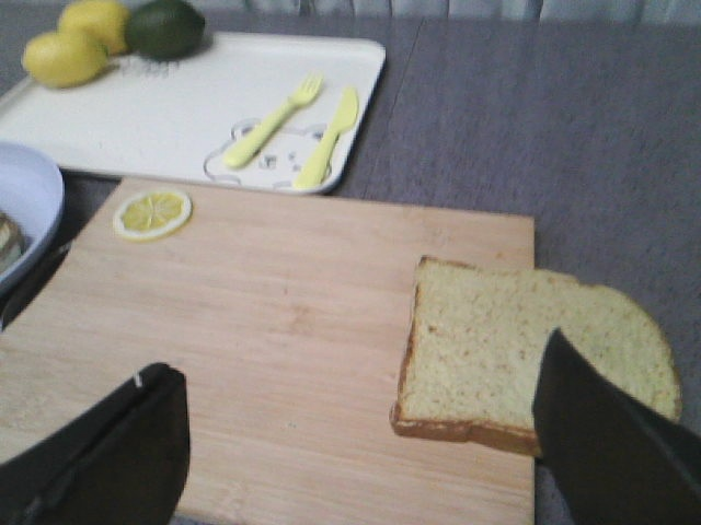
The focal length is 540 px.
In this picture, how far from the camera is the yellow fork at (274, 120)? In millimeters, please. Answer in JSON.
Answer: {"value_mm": 495}
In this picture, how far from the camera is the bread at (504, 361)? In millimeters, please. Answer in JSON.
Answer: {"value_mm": 295}
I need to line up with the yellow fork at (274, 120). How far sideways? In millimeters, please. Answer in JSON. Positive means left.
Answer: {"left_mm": 73}
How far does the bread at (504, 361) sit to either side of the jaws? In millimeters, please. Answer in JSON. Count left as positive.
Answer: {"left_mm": -82}
